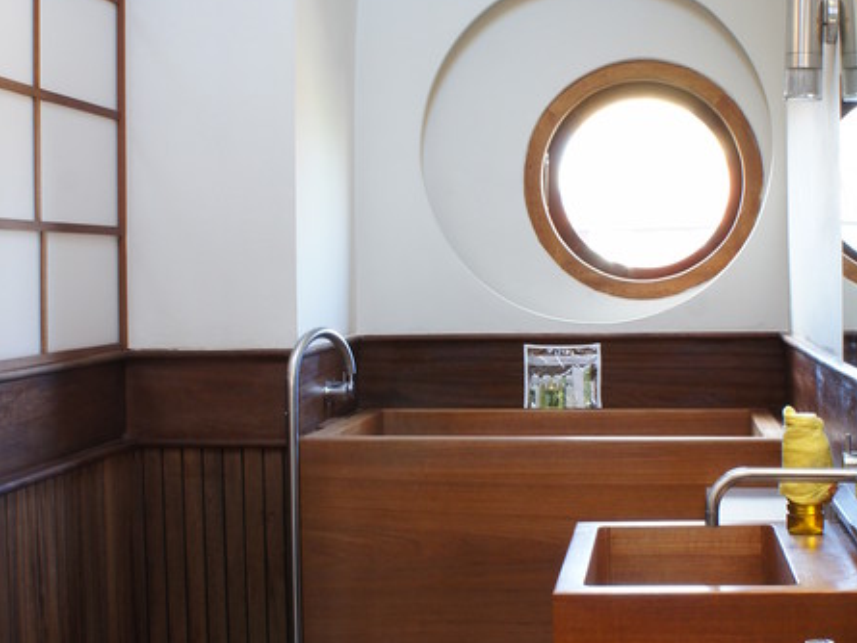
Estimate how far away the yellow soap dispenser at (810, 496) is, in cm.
232.6
